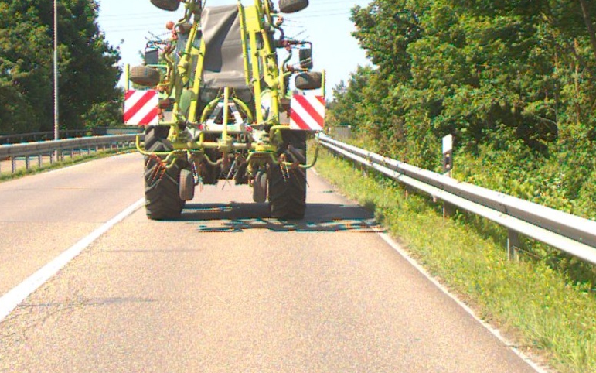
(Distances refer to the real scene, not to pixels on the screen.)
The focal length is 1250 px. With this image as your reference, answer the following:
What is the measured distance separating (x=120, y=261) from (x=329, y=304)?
3495mm

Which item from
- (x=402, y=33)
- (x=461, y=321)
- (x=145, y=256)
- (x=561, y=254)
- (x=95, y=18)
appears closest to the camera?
(x=461, y=321)

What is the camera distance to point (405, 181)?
65.1ft

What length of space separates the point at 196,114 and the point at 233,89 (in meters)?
0.60

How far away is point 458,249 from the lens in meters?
13.0

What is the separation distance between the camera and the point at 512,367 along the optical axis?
7670 millimetres

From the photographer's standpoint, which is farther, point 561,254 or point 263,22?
point 263,22

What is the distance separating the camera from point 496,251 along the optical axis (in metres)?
11.3

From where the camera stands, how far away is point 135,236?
51.1 ft

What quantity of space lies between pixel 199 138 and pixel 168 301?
5863mm

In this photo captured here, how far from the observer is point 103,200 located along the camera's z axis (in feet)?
74.4

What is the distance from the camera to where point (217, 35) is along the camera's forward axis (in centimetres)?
1508

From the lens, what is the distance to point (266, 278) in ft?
38.1

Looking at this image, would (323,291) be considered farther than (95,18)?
No

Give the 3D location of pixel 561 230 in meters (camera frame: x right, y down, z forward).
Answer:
(2.19, 0.35, 10.53)

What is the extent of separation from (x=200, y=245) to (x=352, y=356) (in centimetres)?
669

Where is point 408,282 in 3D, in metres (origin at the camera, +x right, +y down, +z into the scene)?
(0.99, 0.82, 11.32)

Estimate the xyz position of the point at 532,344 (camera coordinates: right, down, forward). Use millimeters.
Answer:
(1513, 971, 8238)

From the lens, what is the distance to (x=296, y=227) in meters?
16.9

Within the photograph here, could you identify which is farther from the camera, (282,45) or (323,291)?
(282,45)

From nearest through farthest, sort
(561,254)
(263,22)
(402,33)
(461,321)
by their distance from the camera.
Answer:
(461,321) → (561,254) → (263,22) → (402,33)

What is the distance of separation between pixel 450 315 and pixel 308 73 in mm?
6806

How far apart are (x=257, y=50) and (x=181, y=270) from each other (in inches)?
181
